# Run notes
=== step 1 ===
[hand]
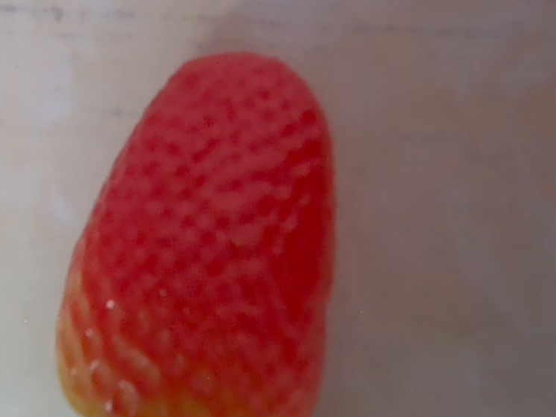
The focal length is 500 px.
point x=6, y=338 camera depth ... 98 mm
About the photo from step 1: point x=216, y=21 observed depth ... 90 mm
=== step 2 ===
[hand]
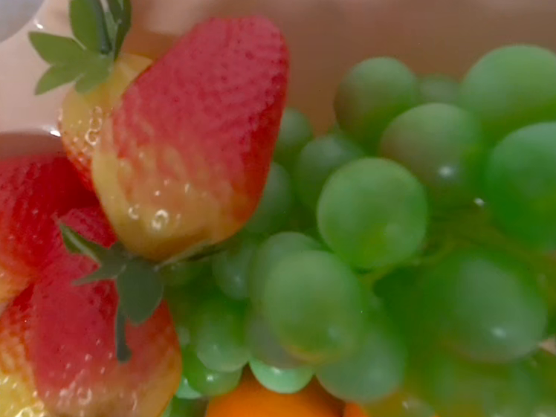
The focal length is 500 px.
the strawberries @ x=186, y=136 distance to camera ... 101 mm
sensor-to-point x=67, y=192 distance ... 147 mm
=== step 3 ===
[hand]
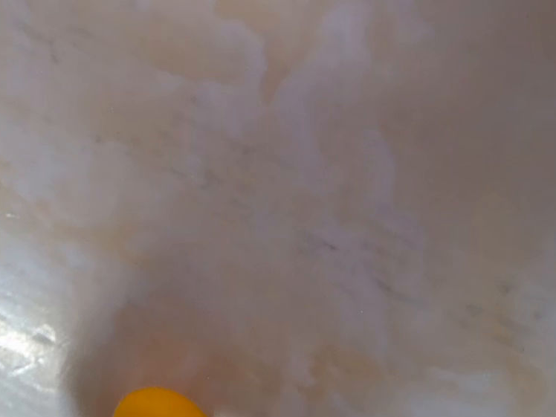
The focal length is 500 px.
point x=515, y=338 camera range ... 114 mm
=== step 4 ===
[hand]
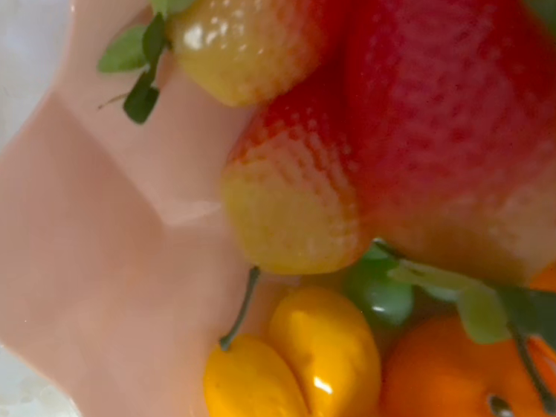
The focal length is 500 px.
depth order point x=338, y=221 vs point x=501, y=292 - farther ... point x=338, y=221
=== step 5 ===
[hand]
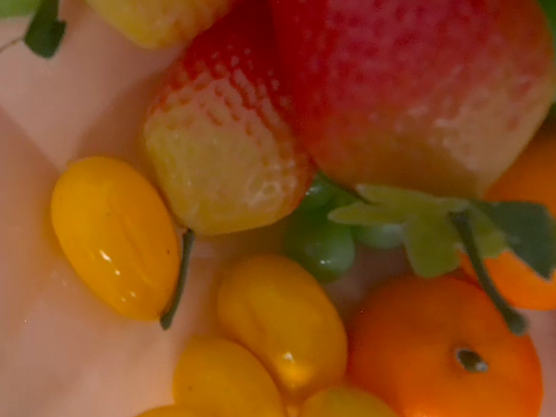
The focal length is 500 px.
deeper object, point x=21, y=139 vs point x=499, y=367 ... point x=499, y=367
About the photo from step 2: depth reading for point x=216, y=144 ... 102 mm
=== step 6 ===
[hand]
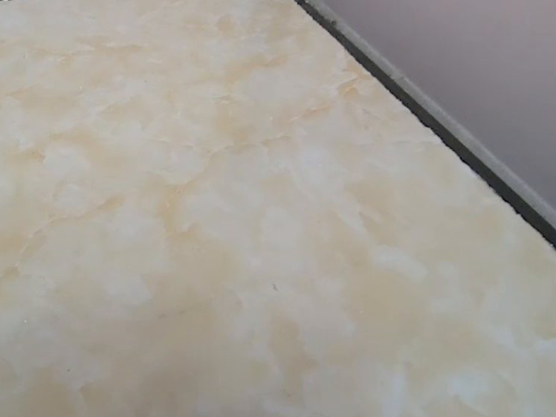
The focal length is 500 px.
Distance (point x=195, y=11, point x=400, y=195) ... 222 mm
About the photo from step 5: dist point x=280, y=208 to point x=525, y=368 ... 67 mm
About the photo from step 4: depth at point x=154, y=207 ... 138 mm
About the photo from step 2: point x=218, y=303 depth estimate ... 136 mm
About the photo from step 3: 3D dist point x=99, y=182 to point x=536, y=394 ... 97 mm
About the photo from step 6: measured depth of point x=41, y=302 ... 214 mm
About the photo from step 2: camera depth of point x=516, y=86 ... 104 mm
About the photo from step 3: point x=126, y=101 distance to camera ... 91 mm
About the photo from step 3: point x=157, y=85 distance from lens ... 92 mm
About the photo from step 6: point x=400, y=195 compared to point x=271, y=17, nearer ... point x=400, y=195
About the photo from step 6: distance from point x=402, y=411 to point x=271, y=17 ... 308 mm
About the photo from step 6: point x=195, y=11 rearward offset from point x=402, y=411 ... 185 mm
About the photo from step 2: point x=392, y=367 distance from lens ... 102 mm
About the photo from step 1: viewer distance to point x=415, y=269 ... 91 mm
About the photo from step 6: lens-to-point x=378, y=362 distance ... 236 mm
